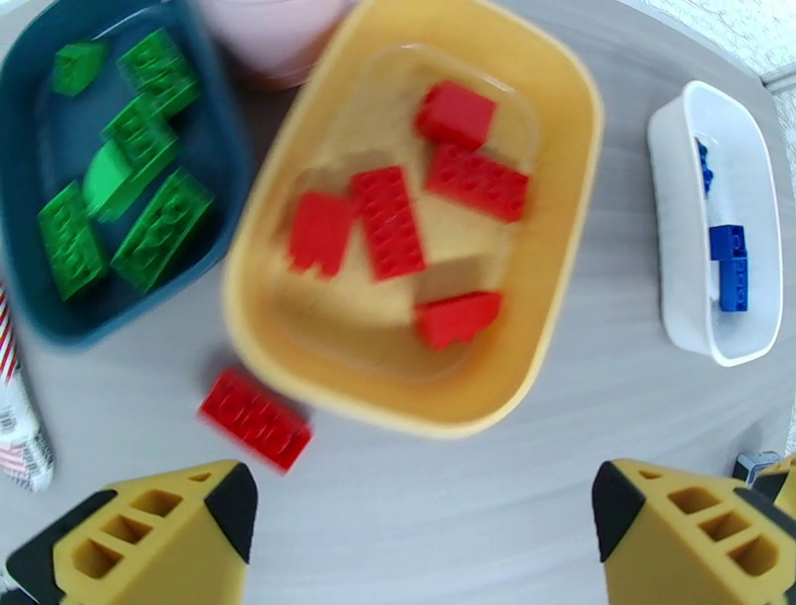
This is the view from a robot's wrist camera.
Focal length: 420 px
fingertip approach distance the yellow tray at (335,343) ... 14.7 cm
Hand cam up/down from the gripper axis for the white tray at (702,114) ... up
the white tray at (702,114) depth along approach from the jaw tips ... 28.9 cm
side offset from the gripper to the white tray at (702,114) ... right 28.6 cm
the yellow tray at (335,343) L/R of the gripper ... left
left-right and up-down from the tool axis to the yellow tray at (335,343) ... left 4.7 cm / down 5.6 cm
